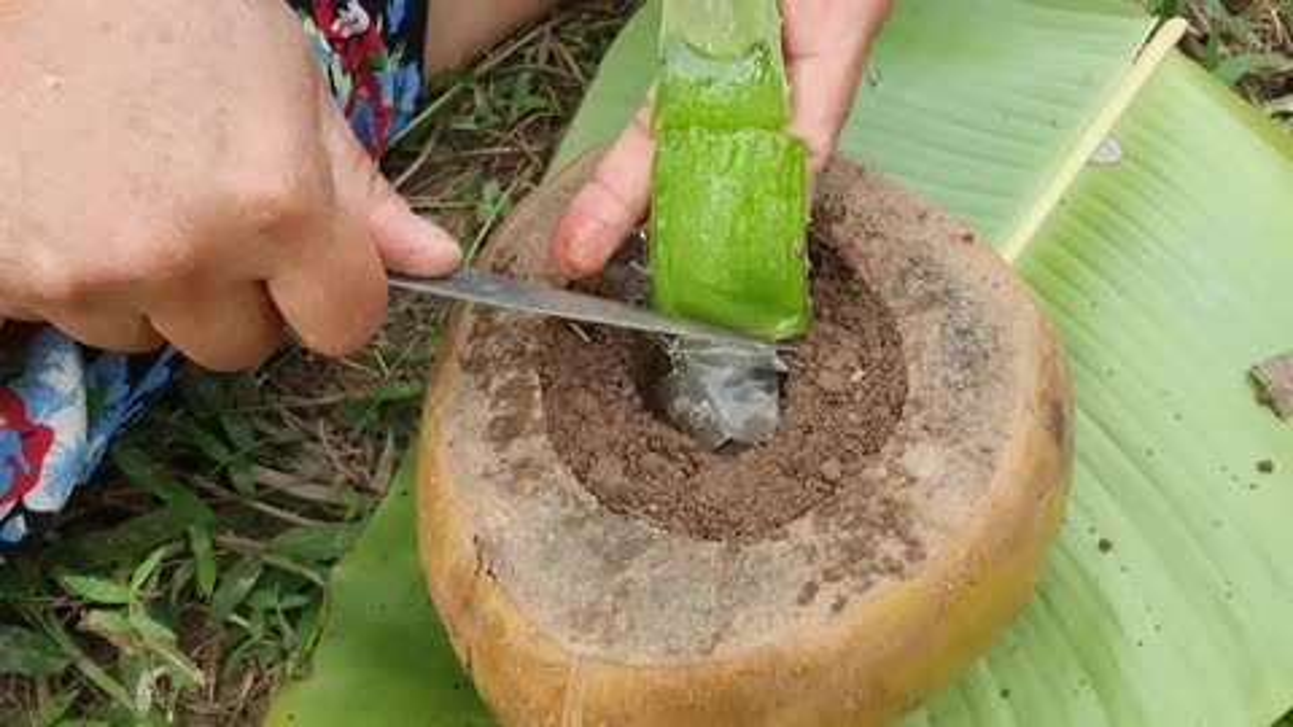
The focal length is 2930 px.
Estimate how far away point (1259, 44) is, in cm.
97.1
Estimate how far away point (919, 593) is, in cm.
66.5
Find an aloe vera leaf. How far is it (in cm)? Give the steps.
Location: (731, 230)
Endpoints: (715, 133), (752, 332)
Span in the image = √((752 - 715)² + (332 - 133)²) = 202 px
Real span ≈ 4.8 cm
Distance from the camera = focal length · real span / span in the image = 2930 · 4.8 / 202 = 69.6 cm
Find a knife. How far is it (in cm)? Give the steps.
Location: (564, 305)
Endpoints: (391, 275), (771, 343)
Span in the image = √((771 - 391)² + (343 - 275)²) = 386 px
Real span ≈ 9.0 cm
Distance from the camera = focal length · real span / span in the image = 2930 · 9.0 / 386 = 68.3 cm
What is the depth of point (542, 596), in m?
0.67
